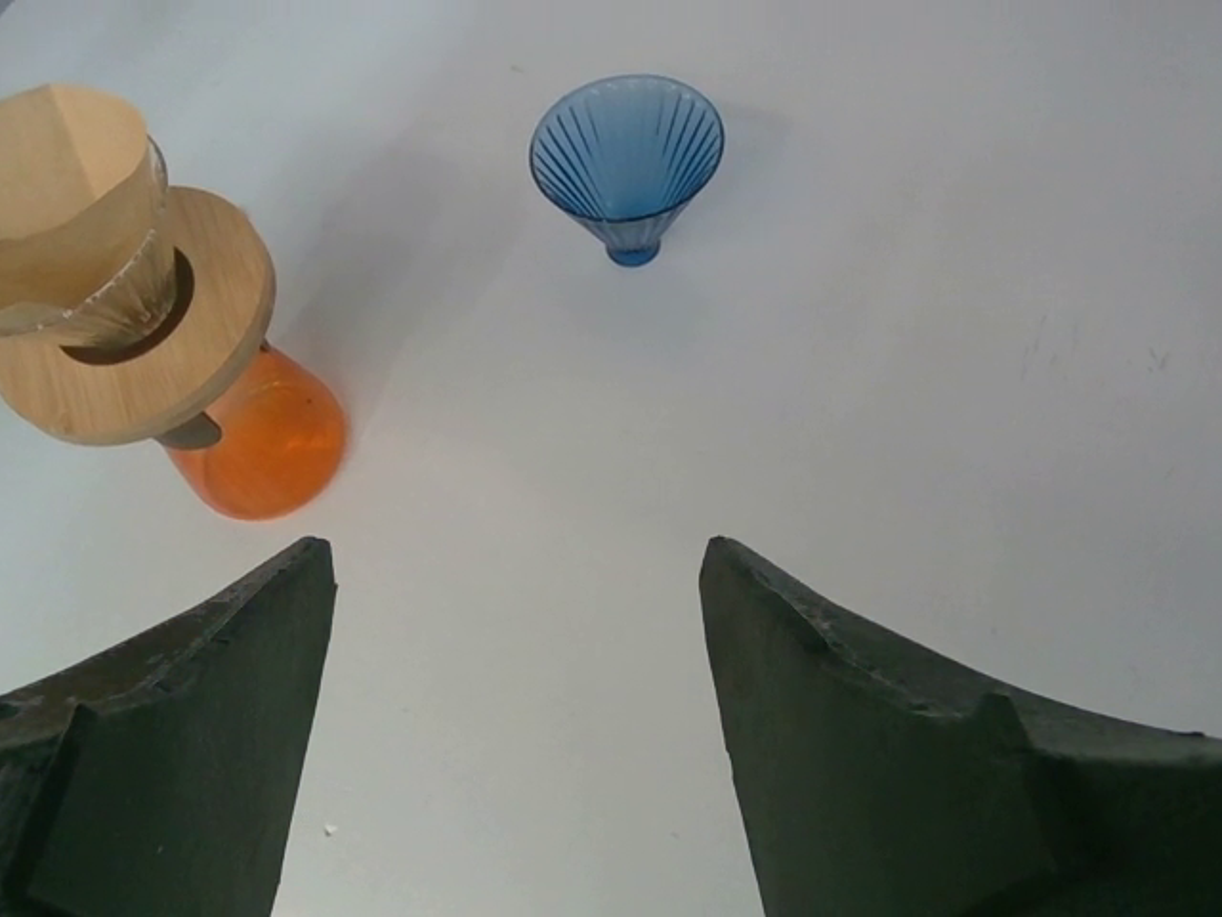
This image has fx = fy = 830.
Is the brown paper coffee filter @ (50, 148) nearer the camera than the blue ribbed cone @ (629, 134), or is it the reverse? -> The brown paper coffee filter.
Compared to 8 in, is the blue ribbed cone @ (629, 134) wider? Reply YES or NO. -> NO.
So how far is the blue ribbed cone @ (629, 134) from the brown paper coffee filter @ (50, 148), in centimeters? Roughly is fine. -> 27 cm.
